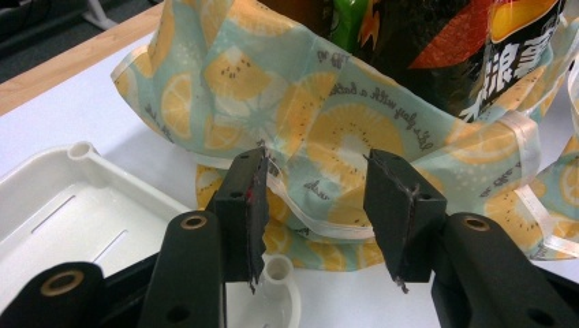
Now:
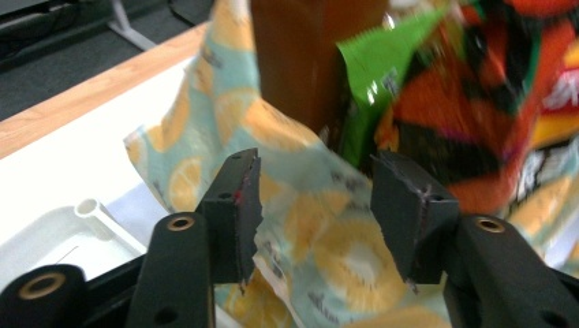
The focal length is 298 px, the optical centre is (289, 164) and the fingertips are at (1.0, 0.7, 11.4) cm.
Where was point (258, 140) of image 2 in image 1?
[245, 28]
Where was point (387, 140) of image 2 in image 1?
[369, 31]
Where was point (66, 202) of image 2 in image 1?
[57, 146]
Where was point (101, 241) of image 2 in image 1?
[98, 188]
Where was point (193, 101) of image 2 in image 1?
[177, 16]
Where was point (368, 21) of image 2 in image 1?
out of view
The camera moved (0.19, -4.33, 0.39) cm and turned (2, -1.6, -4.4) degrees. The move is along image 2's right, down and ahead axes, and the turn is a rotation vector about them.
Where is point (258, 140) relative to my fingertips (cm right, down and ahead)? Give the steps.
Match in image 1: (245, 28)
Lens distortion: small
Without the rotation = (245, 28) rotated by (-2, 1.6, 4.4) degrees = (264, 38)
Disparity in y = 38 - 140 = -102 px
Pixels from centre = 38 - 164 = -126 px
Depth = (focal length · move down - pixels from centre · move ahead) / disparity = (298 · (-4.33) - (-126) · 0.39) / (-102) = (-1290.34 - (-49.14)) / (-102) = -1241.2 / (-102) = 12.2 cm
Right of the camera = (x - centre x) · depth / focal length = (258 - 289) · 12.2 / 298 = -1.3 cm
Down from the camera = (y - centre y) · depth / focal length = (140 - 164) · 12.2 / 298 = -1.0 cm
Offset = (right, down, depth) - fingertips = (-1.3, -1.0, 12.2) - (1.0, 0.7, 11.4) = (-2.3, -1.7, 0.8) cm
Would closing now pinch that exact spot? maybe
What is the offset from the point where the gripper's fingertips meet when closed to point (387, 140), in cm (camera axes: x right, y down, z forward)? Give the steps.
Match in image 1: (369, 31)
Lens distortion: small
Without the rotation = (369, 31) rotated by (-2, 1.6, 4.4) degrees = (386, 49)
Disparity in y = 49 - 140 = -91 px
Pixels from centre = 49 - 164 = -115 px
Depth = (focal length · move down - pixels from centre · move ahead) / disparity = (298 · (-4.33) - (-115) · 0.39) / (-91) = (-1290.34 - (-44.85)) / (-91) = -1245.49 / (-91) = 13.7 cm
Right of the camera = (x - centre x) · depth / focal length = (387 - 289) · 13.7 / 298 = 4.5 cm
Down from the camera = (y - centre y) · depth / focal length = (140 - 164) · 13.7 / 298 = -1.1 cm
Offset = (right, down, depth) - fingertips = (4.5, -1.1, 13.7) - (1.0, 0.7, 11.4) = (3.5, -1.8, 2.3) cm
Would closing now pinch that exact spot? no
